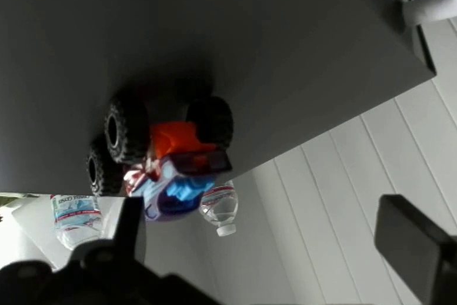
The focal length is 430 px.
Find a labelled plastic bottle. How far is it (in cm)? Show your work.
Pixel: (217, 208)
Edges: (203, 216), (237, 205)
Size in the image = sqrt((237 - 203)^2 + (216 - 205)^2) = 36 px
Real size: about 5.2 cm
Distance = focal length * real size / size in the image = 430 * 5.2 / 36 = 62.1 cm
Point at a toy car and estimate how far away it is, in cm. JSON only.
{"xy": [165, 157], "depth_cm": 17.3}
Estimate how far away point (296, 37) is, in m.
0.17
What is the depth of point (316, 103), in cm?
23.8
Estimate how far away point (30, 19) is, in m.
0.12
